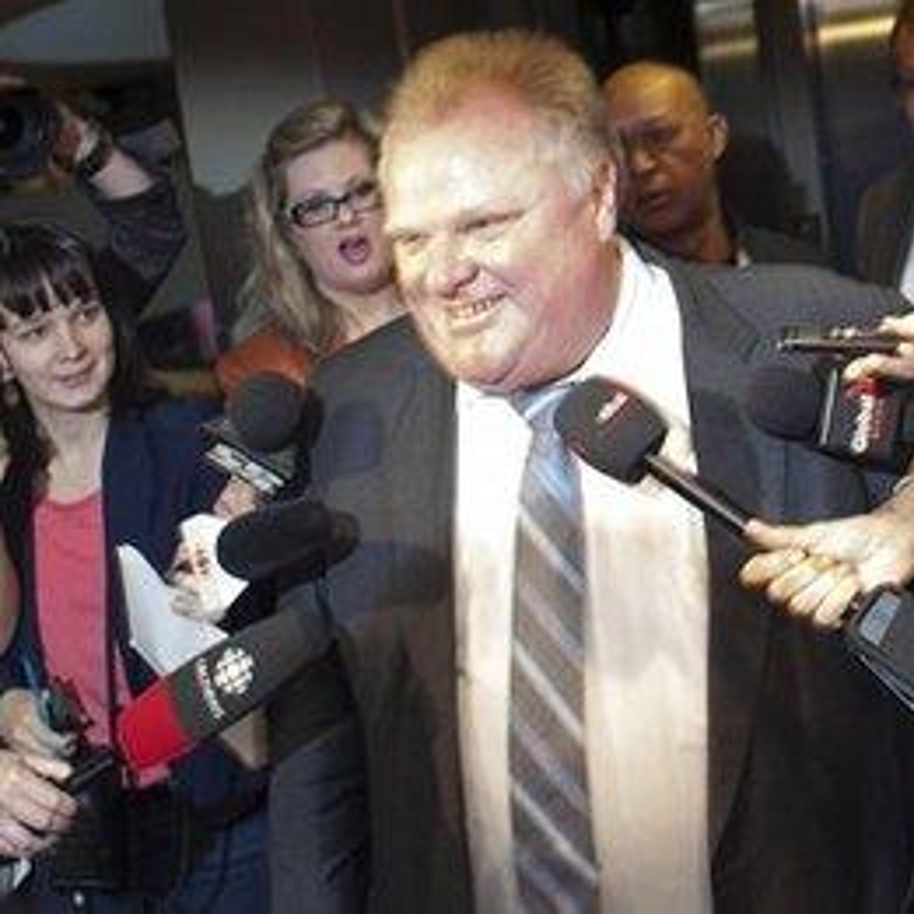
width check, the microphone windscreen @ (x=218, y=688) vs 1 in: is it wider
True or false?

true

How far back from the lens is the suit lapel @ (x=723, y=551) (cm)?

190

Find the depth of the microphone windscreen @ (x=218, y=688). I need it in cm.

174

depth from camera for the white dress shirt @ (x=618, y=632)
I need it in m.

1.89

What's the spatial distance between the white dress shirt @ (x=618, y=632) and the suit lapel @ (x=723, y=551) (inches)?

4

